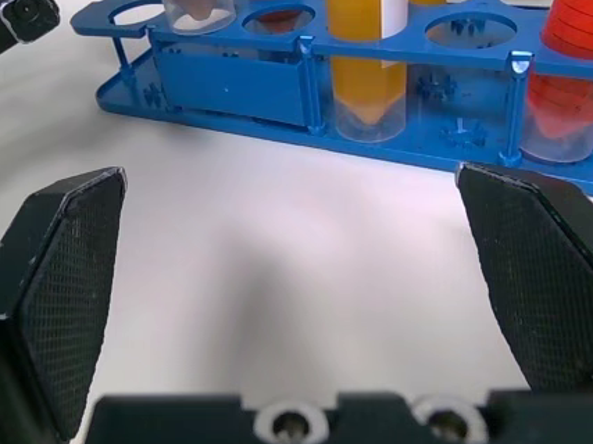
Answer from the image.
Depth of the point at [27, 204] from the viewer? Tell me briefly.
Looks like 74 millimetres.
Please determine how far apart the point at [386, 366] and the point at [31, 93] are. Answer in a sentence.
It comes to 231 millimetres.
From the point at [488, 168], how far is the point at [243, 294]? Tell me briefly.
approx 89 millimetres
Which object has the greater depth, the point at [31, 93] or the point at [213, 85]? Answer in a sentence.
My answer is the point at [31, 93].
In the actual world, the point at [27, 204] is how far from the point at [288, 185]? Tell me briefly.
Approximately 132 millimetres.
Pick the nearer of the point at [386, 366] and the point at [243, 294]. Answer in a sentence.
That would be the point at [386, 366].
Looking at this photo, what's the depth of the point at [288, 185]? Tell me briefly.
Approximately 201 millimetres.
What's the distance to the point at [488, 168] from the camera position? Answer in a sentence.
I'd estimate 95 millimetres.
